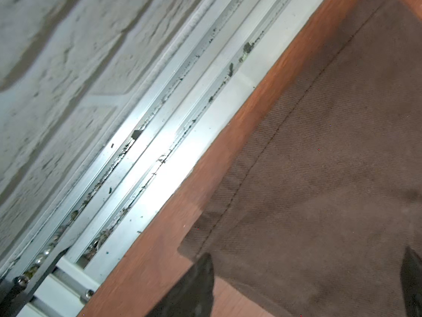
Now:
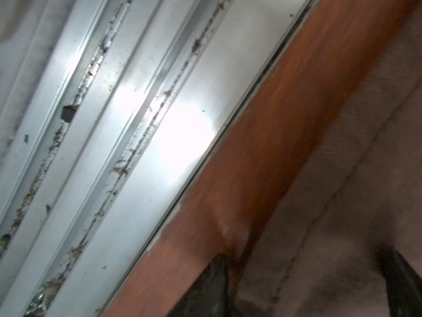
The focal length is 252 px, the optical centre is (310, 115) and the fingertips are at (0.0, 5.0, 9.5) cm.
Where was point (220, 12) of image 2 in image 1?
[223, 85]
